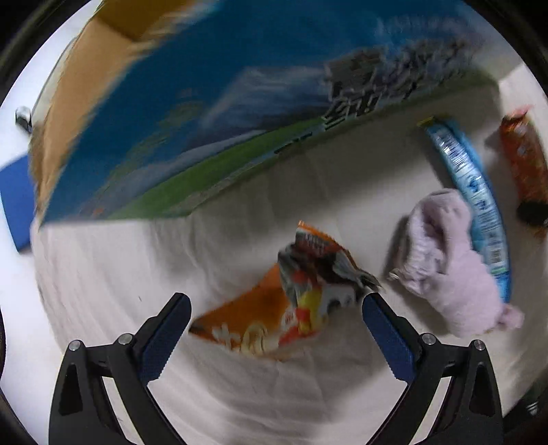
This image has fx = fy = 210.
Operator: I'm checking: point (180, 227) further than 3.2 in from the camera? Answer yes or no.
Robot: yes
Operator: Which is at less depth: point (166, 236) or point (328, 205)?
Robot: point (328, 205)
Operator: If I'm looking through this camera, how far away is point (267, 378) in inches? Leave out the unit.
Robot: 5.9
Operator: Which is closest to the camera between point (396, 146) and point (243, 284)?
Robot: point (396, 146)
